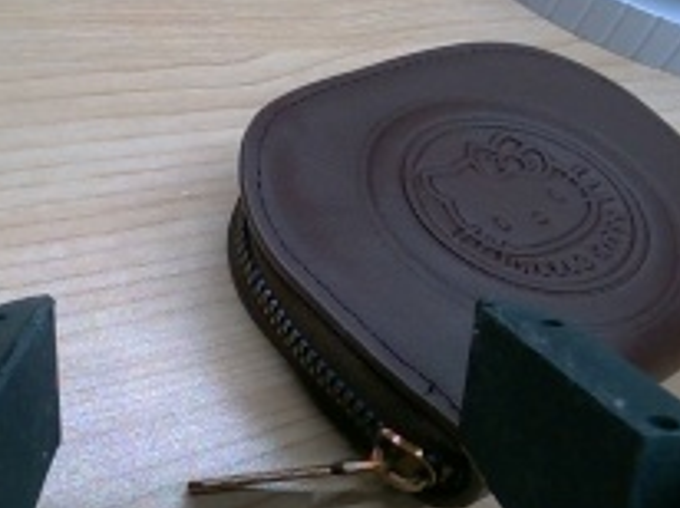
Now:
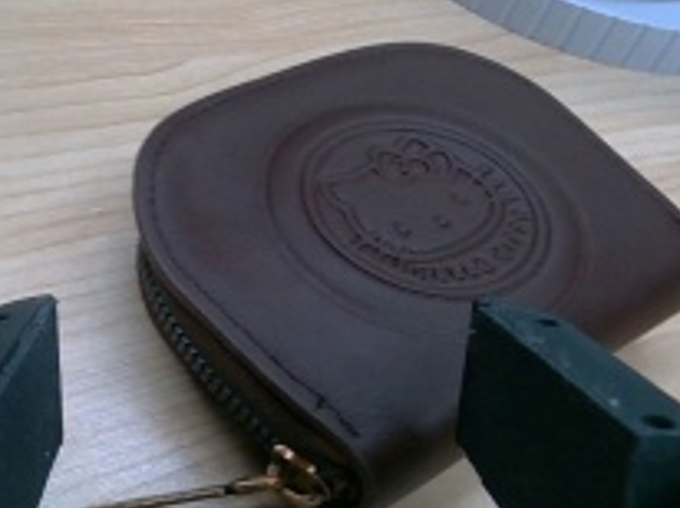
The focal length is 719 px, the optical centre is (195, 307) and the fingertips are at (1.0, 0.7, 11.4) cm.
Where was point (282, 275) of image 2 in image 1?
[387, 262]
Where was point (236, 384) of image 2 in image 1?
[341, 367]
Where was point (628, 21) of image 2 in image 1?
out of view
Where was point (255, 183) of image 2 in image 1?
[356, 171]
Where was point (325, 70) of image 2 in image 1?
[418, 66]
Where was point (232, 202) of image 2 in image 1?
[335, 189]
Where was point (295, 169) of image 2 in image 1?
[395, 160]
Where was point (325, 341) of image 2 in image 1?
[432, 328]
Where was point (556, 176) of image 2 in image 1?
[651, 180]
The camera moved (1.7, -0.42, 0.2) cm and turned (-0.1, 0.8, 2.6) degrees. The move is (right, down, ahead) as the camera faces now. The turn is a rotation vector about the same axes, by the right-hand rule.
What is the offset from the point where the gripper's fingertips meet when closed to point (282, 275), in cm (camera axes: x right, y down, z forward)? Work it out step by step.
In image 1: (387, 262)
Lens distortion: small
Without the rotation = (387, 262) rotated by (0.1, -0.8, -2.6) degrees = (374, 252)
Shift in x = 374 - 282 = 92 px
Pixels from centre = 374 - 195 = 179 px
Depth = (focal length * move right - pixels from centre * move ahead) / shift = (719 * 1.7 - 179 * 0.2) / 92 = (1222.3 - 35.8) / 92 = 1186.5 / 92 = 12.9 cm
Right of the camera = (x - centre x) * depth / focal length = (282 - 195) * 12.9 / 719 = 1.6 cm
Down from the camera = (y - centre y) * depth / focal length = (275 - 307) * 12.9 / 719 = -0.6 cm
From the fingertips = (right, down, depth) - fingertips = (1.6, -0.6, 12.9) - (1.0, 0.7, 11.4) = (0.6, -1.3, 1.5) cm
Would the fingertips close on that exact spot? no
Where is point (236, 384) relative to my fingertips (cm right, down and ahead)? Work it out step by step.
In image 1: (341, 367)
Lens distortion: small
Without the rotation = (341, 367) rotated by (0.1, -0.8, -2.6) degrees = (333, 359)
Shift in x = 333 - 236 = 97 px
Pixels from centre = 333 - 195 = 138 px
Depth = (focal length * move right - pixels from centre * move ahead) / shift = (719 * 1.7 - 138 * 0.2) / 97 = (1222.3 - 27.6) / 97 = 1194.7 / 97 = 12.3 cm
Right of the camera = (x - centre x) * depth / focal length = (236 - 195) * 12.3 / 719 = 0.7 cm
Down from the camera = (y - centre y) * depth / focal length = (384 - 307) * 12.3 / 719 = 1.3 cm
From the fingertips = (right, down, depth) - fingertips = (0.7, 1.3, 12.3) - (1.0, 0.7, 11.4) = (-0.3, 0.6, 0.9) cm
Would the fingertips close on that exact spot? maybe
